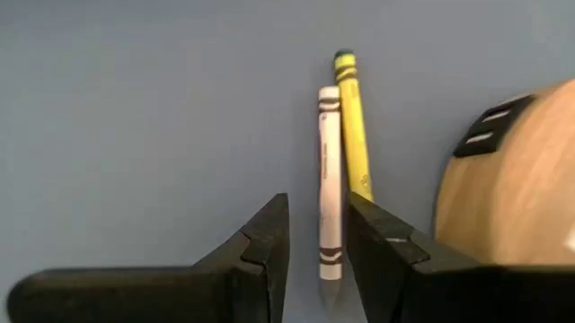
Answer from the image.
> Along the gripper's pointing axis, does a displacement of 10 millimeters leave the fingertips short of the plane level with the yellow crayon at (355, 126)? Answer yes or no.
yes
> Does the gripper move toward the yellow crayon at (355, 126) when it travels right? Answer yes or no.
yes
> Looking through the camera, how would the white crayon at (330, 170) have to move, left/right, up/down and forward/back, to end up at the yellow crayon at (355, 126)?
right by 11 millimeters, up by 18 millimeters and forward by 4 millimeters
